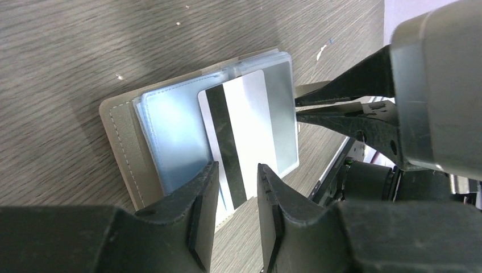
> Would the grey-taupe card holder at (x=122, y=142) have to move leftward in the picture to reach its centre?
No.
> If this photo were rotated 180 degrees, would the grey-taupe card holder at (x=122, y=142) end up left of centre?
No.
